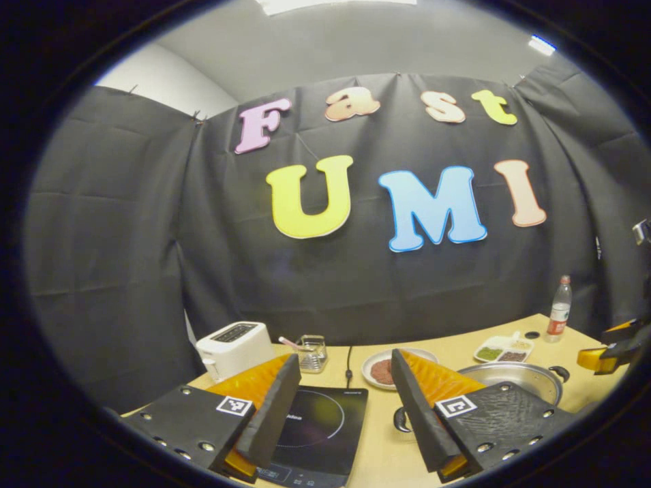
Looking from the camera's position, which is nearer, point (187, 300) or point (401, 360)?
point (401, 360)

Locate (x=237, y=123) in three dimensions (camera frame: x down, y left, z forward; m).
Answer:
(-0.739, 0.499, 0.954)

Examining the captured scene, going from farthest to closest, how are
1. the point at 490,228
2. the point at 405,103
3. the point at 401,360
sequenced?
the point at 405,103 → the point at 490,228 → the point at 401,360

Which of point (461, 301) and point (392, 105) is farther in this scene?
point (392, 105)

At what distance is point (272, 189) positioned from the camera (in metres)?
0.836

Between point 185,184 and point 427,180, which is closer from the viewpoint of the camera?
point 427,180

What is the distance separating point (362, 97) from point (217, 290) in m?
1.205

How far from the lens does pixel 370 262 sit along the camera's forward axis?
2.473 ft

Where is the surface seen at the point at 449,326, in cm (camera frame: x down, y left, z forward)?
(35.1, -45.2, 65.9)

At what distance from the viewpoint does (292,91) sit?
3.046 feet

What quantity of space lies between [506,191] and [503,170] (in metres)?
0.108

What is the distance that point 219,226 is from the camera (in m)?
0.881

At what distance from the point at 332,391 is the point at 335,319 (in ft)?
1.297

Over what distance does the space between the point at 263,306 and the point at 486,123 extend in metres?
1.362

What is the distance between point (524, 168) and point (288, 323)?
1259 mm

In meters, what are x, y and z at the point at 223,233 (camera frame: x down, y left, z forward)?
(-0.053, 0.442, 0.875)

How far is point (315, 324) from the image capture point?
787 mm

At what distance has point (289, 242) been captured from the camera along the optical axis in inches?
32.03

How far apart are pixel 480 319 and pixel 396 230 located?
52.0 centimetres

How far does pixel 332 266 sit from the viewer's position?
0.783 meters

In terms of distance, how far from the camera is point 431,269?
695 mm

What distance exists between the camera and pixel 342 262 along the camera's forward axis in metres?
0.776

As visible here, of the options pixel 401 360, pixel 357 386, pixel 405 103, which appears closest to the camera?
pixel 401 360
